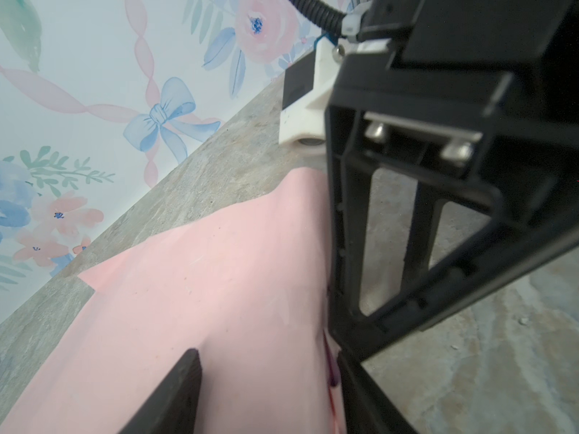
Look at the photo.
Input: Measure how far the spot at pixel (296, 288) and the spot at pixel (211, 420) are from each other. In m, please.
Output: about 0.048 m
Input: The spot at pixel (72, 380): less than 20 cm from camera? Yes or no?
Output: yes
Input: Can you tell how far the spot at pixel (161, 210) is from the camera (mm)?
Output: about 362 mm
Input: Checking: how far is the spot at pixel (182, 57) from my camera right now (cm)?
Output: about 42.1 cm
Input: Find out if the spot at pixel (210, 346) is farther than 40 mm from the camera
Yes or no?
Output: yes
